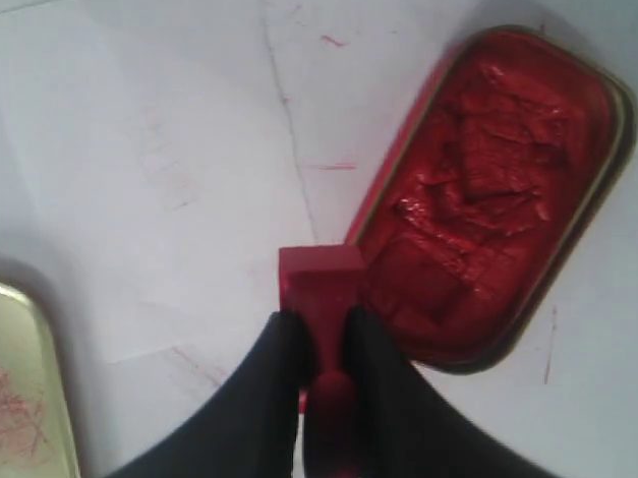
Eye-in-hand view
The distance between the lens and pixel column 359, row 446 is 10 centimetres.
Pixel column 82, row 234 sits 20 centimetres from the camera.
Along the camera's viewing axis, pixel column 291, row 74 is 19 centimetres out.
